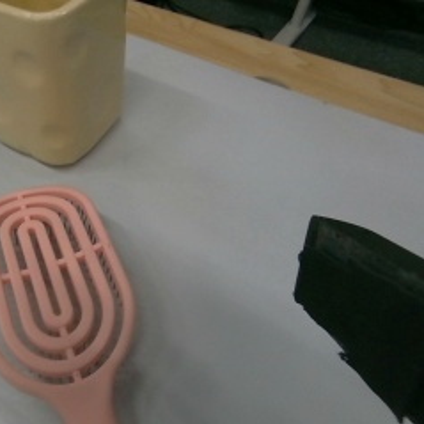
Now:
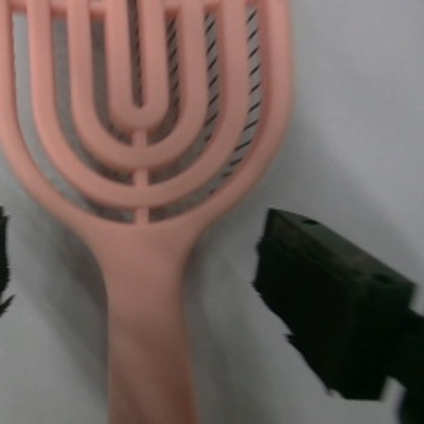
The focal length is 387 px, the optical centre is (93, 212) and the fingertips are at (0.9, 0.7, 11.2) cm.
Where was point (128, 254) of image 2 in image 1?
[74, 402]
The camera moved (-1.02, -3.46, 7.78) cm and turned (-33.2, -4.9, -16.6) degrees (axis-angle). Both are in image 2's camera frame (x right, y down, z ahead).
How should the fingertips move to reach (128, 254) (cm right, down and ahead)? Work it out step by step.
In image 1: (74, 402)
Lens distortion: small
With the camera's turn undone = (74, 402) rotated by (33.2, 4.9, 16.6) degrees = (91, 159)
Disparity in y = 159 − 254 = -95 px
Pixels from centre = 159 − 212 = -53 px
Depth = (focal length × move down − pixels from centre × move ahead) / disparity = (387 × (-3.46) − (-53) × 7.78) / (-95) = (-1339.02 − (-412.34)) / (-95) = -926.68 / (-95) = 9.8 cm
Right of the camera = (x − centre x) × depth / focal length = (128 − 93) × 9.8 / 387 = 0.9 cm
Down from the camera = (y − centre y) × depth / focal length = (254 − 212) × 9.8 / 387 = 1.1 cm
Offset = (right, down, depth) − fingertips = (0.9, 1.1, 9.8) − (0.9, 0.7, 11.2) = (0.0, 0.4, -1.4) cm
Would closing now pinch that exact spot? yes
